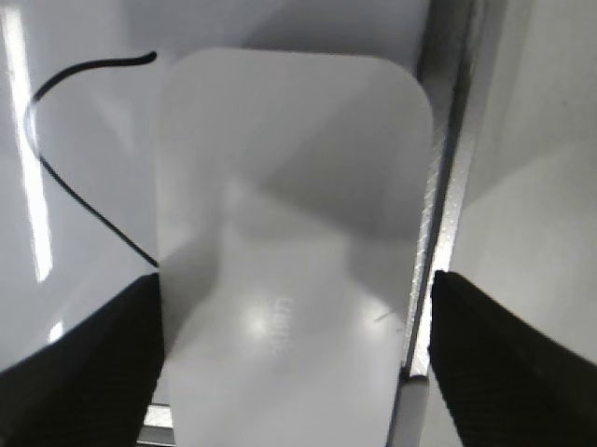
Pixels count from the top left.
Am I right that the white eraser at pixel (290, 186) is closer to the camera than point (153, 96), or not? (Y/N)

Y

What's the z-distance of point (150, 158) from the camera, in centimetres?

13.4

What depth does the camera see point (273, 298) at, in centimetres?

11.0

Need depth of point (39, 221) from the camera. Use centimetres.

14.5

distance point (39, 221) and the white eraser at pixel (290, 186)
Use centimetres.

9.1

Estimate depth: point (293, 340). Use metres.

0.113

